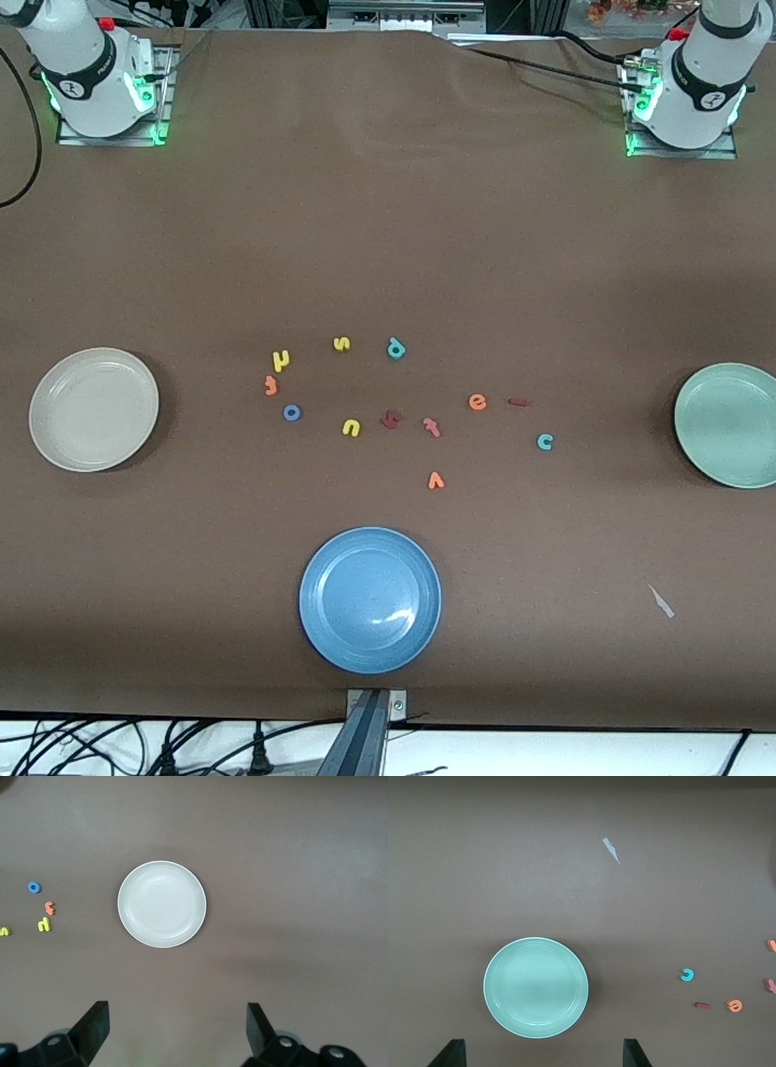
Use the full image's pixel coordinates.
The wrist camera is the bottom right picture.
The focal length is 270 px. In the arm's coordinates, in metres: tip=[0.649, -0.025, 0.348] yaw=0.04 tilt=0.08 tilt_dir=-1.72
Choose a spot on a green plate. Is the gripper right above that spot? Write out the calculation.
Green plate: at (536, 987)
Where the gripper would land: (559, 947)
Gap right in the image ≈ -0.046 m
Gap up in the image ≈ -0.081 m
Image right, in the arm's axes = (cos(yaw), sin(yaw)) = (cos(0.04), sin(0.04)) = (0.999, 0.040)
Image up, in the arm's axes = (-sin(yaw), cos(yaw)) = (-0.040, 0.999)
Move = gap right * image right + gap up * image up = -0.046 * (0.999, 0.040) + (-0.081) * (-0.040, 0.999) = (-0.043, -0.083) m
New position = tip + move = (0.649, -0.025) + (-0.043, -0.083) = (0.606, -0.108) m
Distance to move = sqrt((-0.043)^2 + (-0.083)^2) = 0.093 m
Lined up (within 0.02 m)? 0.093 >= 0.02, so no
